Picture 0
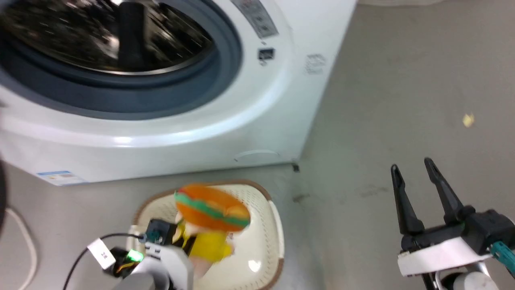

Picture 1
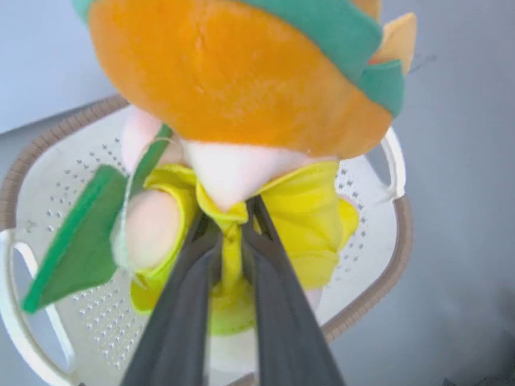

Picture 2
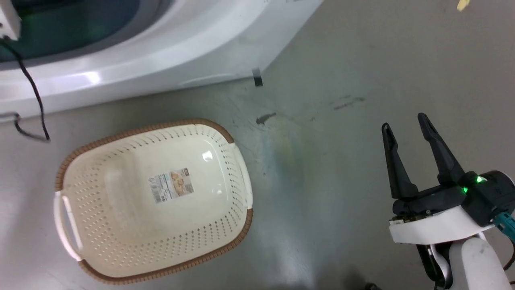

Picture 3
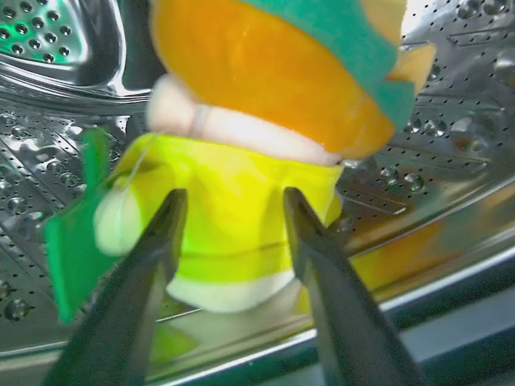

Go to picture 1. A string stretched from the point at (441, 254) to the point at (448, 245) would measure 2 cm.
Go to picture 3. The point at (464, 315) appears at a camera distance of 11 cm.
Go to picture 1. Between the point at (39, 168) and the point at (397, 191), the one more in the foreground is the point at (39, 168).
